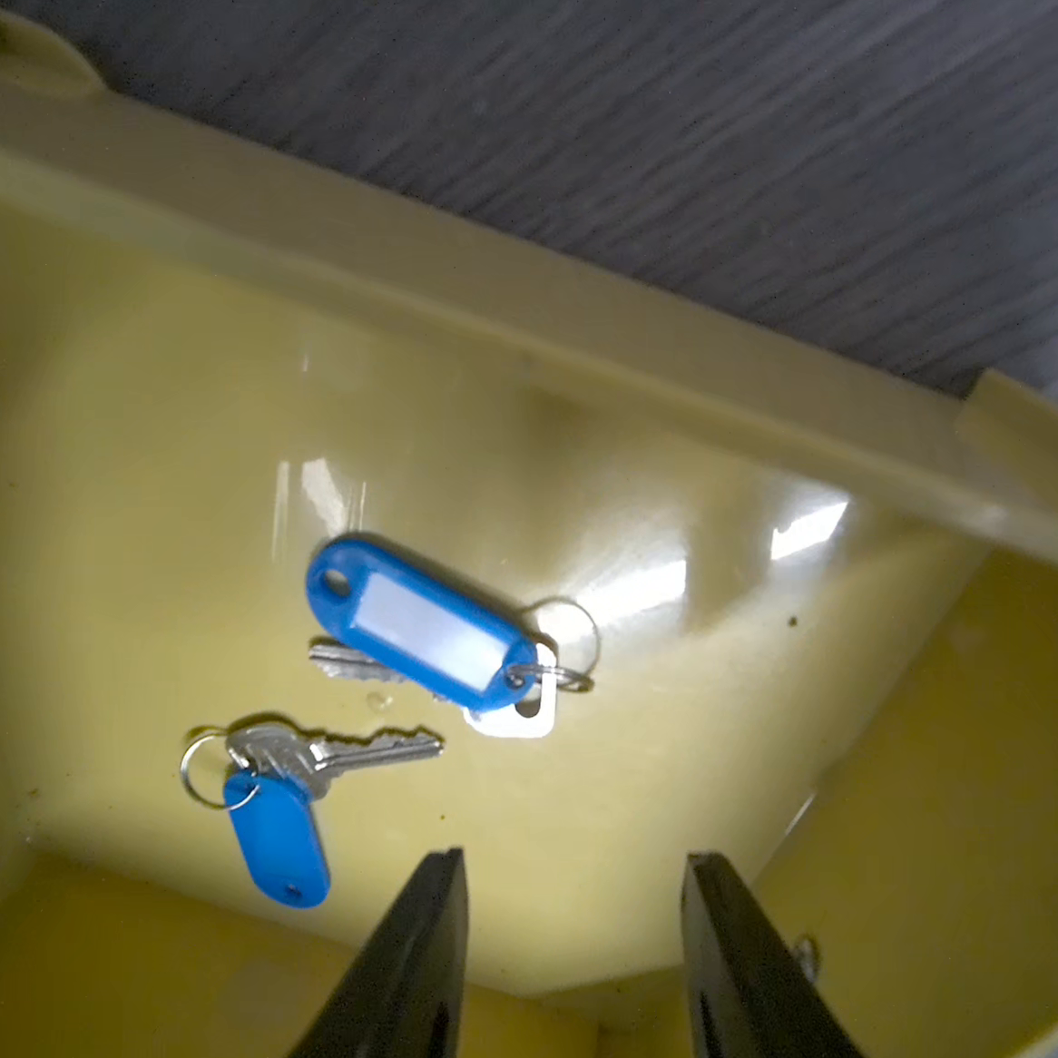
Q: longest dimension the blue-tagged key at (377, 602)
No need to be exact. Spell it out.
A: Five centimetres
